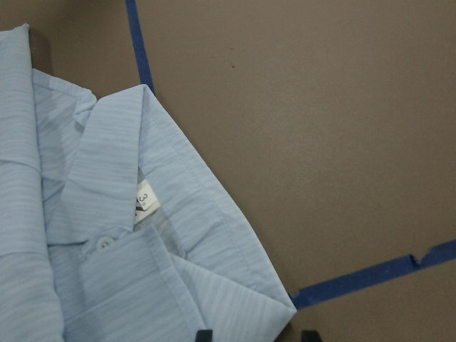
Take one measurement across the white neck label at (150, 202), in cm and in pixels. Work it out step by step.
Physical size ≈ 1.7 cm
Edges: (136, 201), (160, 203)
Size in the image = sqrt((160 - 136)^2 + (203 - 201)^2) = 24 px
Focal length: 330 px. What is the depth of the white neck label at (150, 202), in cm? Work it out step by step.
Depth = focal length * physical size / size in the image = 330 * 1.7 / 24 = 23.4 cm
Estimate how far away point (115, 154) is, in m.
0.243
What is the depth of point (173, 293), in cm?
19.0
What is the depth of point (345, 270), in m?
0.192
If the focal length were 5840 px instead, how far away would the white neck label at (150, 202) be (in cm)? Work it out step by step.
Depth = focal length * physical size / size in the image = 5840 * 1.7 / 24 = 413.7 cm
